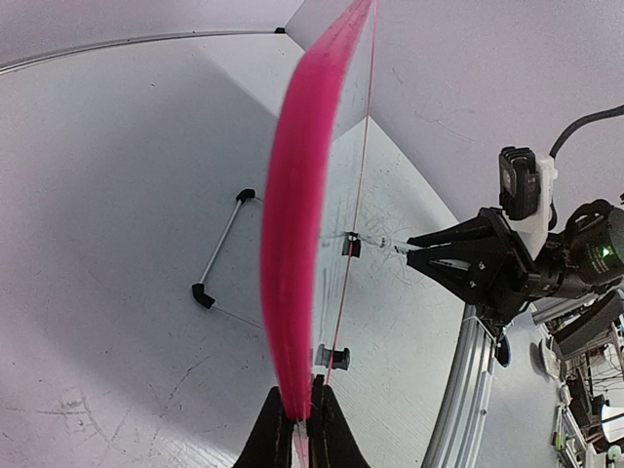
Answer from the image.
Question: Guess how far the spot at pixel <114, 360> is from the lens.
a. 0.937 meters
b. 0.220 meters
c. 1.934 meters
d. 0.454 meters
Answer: b.

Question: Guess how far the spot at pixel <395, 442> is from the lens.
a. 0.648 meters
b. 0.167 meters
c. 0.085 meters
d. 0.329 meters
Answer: d.

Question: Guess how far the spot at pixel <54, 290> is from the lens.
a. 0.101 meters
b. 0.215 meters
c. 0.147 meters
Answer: b.

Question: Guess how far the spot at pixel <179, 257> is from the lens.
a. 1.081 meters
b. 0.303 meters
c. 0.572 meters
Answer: b.

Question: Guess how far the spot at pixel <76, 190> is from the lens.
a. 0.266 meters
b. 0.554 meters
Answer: a.

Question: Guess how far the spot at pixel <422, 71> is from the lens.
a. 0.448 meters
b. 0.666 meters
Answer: b.

